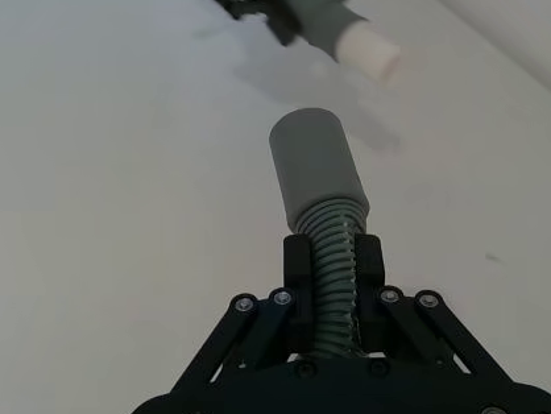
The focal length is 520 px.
> Which is nearer to the camera, would you say: the surface at (95, 368) or the surface at (414, 133)?
The surface at (95, 368).
> So how far away from us is the surface at (251, 319) in this picture? No need to be exact.
~0.15 m.
> Between the surface at (344, 322) and the surface at (235, 92), how far is it? No need to be exact.
~0.30 m.
> Now determine: the surface at (344, 322) or the surface at (293, 74), which is farther from the camera?
The surface at (293, 74).
